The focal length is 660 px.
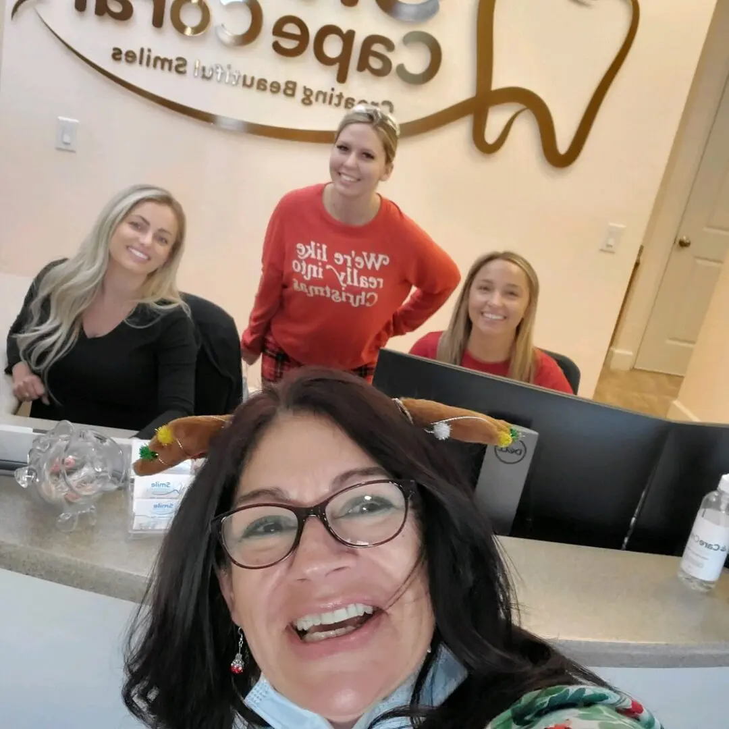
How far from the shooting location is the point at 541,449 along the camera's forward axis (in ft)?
3.71

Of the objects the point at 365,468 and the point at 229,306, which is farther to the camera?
the point at 229,306

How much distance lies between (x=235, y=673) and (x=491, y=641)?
0.34 m

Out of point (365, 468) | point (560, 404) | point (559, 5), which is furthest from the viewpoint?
point (559, 5)

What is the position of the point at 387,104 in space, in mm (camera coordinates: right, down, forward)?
(103, -1143, 2912)

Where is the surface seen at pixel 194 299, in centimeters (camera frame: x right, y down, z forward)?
(-47, -18, 181)

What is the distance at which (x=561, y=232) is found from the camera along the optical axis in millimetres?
3092

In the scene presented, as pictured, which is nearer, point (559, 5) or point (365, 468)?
point (365, 468)

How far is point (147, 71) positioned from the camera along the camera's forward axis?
2.91 metres

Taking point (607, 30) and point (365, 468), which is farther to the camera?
point (607, 30)

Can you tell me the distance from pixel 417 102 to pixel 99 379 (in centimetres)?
192

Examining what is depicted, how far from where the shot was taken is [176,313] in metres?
1.74

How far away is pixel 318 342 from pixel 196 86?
4.86 ft

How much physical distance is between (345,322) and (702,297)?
12.3 feet

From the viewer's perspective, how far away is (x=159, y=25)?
9.29 feet

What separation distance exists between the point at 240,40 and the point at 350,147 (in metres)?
1.24

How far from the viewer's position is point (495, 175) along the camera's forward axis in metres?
3.02

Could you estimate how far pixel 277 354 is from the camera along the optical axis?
2289mm

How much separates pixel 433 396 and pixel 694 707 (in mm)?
723

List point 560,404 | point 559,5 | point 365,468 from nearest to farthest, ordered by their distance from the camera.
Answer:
point 365,468
point 560,404
point 559,5

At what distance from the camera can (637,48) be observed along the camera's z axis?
9.36 ft

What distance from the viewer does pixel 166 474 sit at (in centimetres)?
103

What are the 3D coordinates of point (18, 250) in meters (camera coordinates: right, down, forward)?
(-1.70, -0.56, 3.25)
